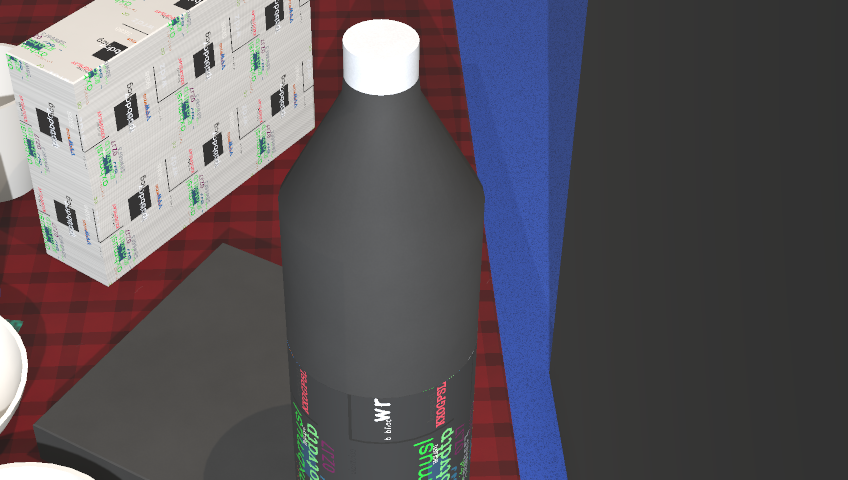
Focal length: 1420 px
Which is the more faraway one, the spot at pixel (x=723, y=319) or the spot at pixel (x=649, y=82)? The spot at pixel (x=649, y=82)
Camera distance of the box seen at (x=188, y=386)? Around 797mm
For this image, determine the depth of the bottle seen at (x=381, y=276). Around 575mm
Which object lies further away from the lens, the spot at pixel (x=627, y=406) or the spot at pixel (x=252, y=359)? The spot at pixel (x=627, y=406)
Give me the direct distance from the bottle seen at (x=381, y=276) to the spot at pixel (x=472, y=132). Around 1507mm
Hey, which is nearer the camera, the spot at pixel (x=472, y=132) or the spot at pixel (x=818, y=302)? The spot at pixel (x=818, y=302)
